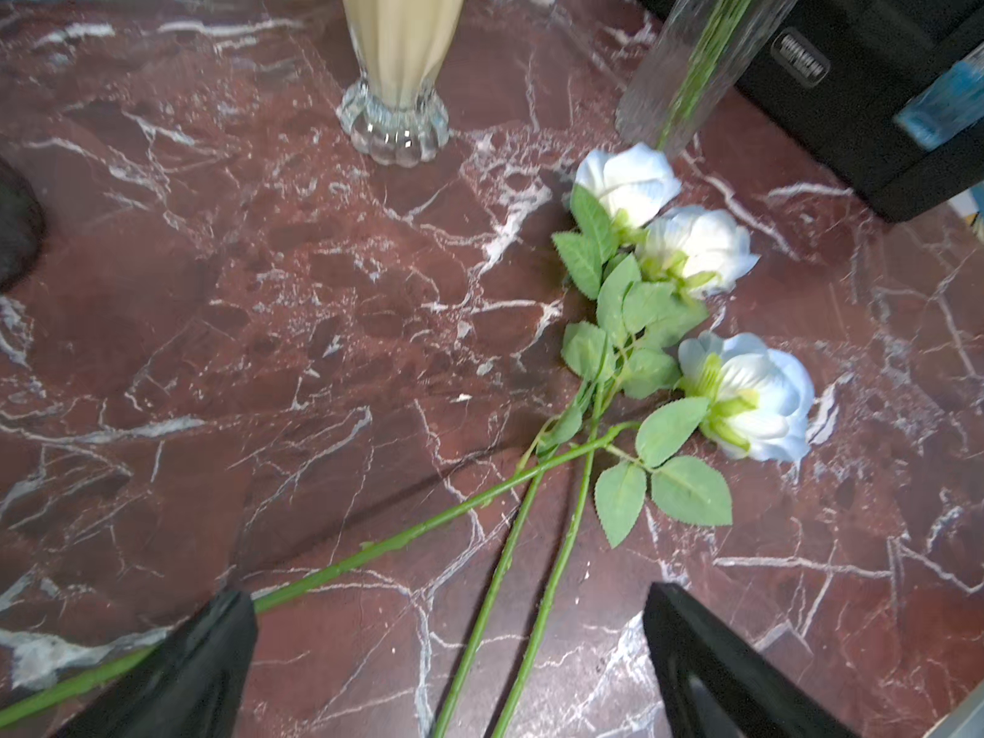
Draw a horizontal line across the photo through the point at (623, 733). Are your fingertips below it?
no
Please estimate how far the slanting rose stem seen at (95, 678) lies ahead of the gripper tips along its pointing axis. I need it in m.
0.053 m
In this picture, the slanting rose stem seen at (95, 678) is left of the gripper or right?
left
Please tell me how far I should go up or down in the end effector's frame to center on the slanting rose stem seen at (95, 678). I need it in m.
0.129 m down
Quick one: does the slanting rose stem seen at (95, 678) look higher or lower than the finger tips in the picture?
lower
